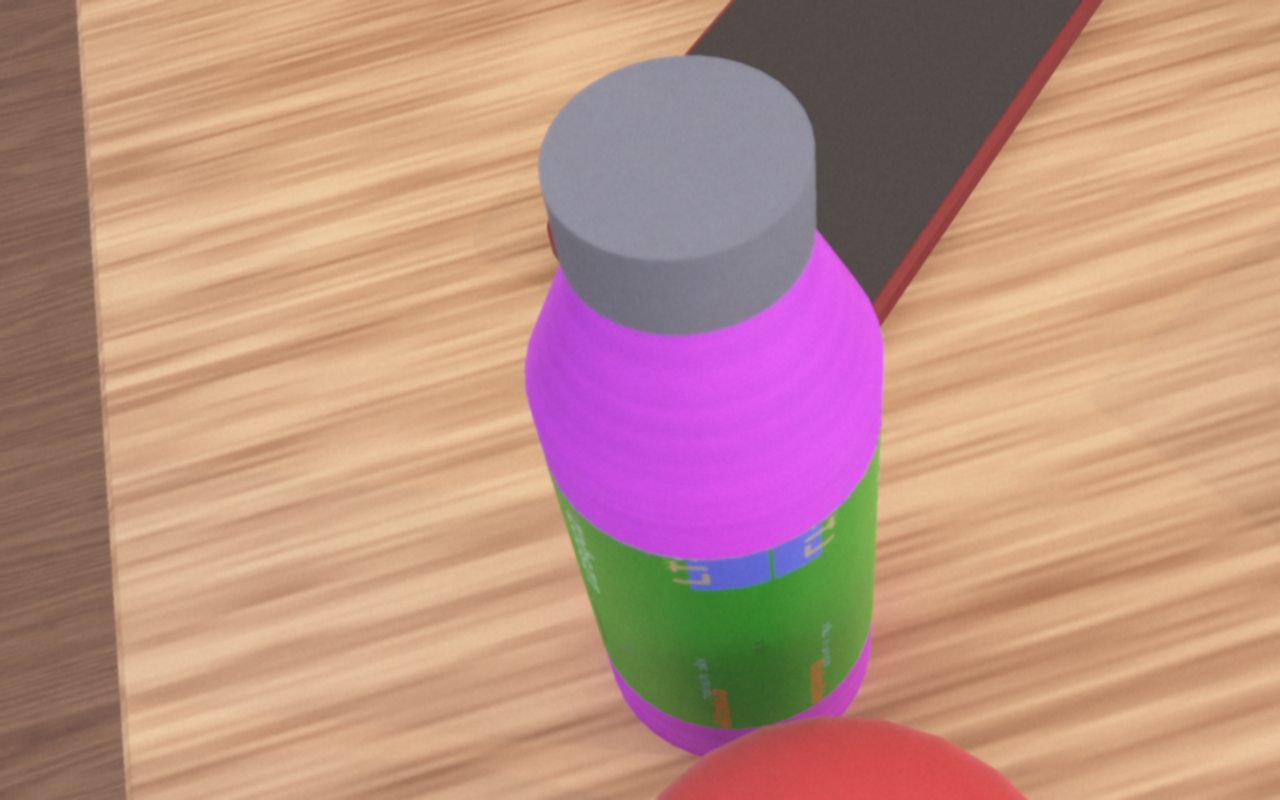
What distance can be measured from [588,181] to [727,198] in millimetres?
15

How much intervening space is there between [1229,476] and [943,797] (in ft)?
0.38

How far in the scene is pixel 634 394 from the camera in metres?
0.17

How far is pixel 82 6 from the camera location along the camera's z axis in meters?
0.38

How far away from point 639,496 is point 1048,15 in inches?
7.89

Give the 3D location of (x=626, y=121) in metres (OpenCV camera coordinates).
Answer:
(-0.001, -0.031, 0.159)

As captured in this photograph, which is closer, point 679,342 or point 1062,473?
point 679,342

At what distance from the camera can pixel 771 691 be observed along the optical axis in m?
0.22

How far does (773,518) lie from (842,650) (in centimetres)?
5.5

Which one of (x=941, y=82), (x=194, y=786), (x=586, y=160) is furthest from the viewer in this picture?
(x=941, y=82)

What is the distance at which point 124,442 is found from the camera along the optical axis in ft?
0.97

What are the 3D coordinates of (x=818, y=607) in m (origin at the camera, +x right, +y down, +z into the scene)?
(0.025, 0.029, 0.205)

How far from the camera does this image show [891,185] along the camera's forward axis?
0.30m

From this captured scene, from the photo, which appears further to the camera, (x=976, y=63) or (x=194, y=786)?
(x=976, y=63)

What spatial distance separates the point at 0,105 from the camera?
4.350 ft

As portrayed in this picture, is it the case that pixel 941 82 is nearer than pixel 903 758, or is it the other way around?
pixel 903 758

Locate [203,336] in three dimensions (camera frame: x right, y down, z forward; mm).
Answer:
(-94, -14, 310)

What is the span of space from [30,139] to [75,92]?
0.06 m

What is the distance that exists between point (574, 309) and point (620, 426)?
15 millimetres

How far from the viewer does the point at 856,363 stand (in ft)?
0.58

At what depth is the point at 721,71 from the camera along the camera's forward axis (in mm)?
162

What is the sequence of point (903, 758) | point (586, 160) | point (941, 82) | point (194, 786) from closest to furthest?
point (586, 160) < point (903, 758) < point (194, 786) < point (941, 82)

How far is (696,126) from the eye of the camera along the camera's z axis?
0.518ft
